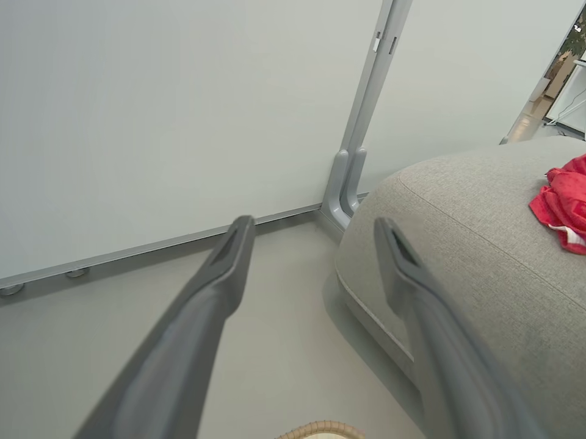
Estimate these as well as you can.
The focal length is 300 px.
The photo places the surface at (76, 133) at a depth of 39.7 centimetres.
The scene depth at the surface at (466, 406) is 5.3 centimetres.
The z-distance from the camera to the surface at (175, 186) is 52.7 centimetres.
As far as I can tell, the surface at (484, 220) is 36.8 centimetres from the camera.
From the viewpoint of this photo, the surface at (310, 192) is 74.7 centimetres away.
